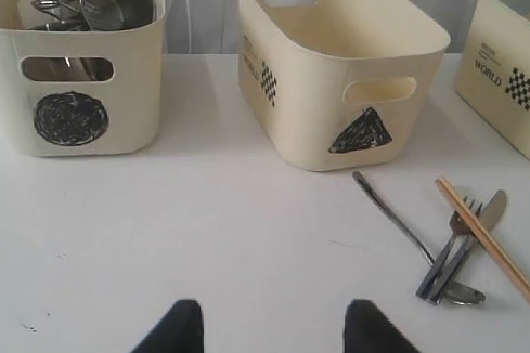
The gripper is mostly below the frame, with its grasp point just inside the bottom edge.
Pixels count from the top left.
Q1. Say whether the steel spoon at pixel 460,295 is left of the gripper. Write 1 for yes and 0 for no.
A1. 0

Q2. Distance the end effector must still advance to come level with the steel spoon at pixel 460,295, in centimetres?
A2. Close to 28.8 centimetres.

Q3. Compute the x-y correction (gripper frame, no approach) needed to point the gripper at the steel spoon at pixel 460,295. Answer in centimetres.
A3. Move the gripper 15.8 centimetres right and 16.2 centimetres down.

